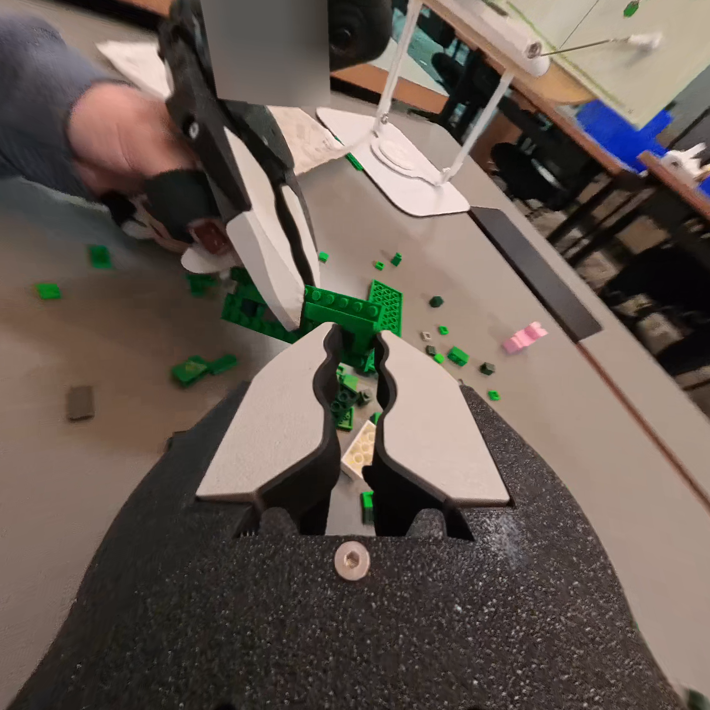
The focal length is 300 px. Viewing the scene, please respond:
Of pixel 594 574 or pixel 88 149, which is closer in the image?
pixel 594 574

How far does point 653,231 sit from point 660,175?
2.558m

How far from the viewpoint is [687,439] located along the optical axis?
14.29 inches

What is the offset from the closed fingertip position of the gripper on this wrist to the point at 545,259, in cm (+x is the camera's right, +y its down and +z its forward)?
(30.6, -14.5, 33.6)

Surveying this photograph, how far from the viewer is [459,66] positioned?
2202 millimetres

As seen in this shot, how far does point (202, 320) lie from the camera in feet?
0.620

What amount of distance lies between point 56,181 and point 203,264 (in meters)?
0.089

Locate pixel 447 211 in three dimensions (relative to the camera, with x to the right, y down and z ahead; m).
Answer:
(0.129, -0.200, 0.416)

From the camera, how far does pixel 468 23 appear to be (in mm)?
301

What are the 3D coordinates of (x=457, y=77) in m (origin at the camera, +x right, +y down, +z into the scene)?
(0.756, -2.051, 2.201)

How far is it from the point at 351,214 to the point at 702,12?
0.314 meters

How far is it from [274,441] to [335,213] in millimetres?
289

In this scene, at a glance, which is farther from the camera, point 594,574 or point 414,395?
point 414,395

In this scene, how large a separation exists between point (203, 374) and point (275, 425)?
113 mm

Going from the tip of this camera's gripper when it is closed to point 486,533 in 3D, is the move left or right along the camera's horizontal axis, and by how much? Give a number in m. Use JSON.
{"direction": "right", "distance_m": 0.025}

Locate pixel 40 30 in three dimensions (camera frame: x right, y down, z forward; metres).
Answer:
(-0.142, -0.146, 0.134)

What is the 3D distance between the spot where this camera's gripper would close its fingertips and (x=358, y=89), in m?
0.589

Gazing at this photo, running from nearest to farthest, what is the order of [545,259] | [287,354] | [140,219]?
[287,354], [140,219], [545,259]

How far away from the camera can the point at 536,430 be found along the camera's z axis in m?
0.263

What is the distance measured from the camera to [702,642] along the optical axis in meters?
0.216

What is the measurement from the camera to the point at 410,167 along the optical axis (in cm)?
42.3

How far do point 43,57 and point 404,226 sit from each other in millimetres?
296

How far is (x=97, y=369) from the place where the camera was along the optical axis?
0.152 metres

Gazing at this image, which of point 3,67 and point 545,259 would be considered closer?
point 3,67

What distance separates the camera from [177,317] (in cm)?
18.4

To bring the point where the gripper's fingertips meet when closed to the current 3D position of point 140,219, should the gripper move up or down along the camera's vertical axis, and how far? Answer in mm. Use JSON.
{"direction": "up", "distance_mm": 71}

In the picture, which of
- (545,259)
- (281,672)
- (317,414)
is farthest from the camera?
(545,259)
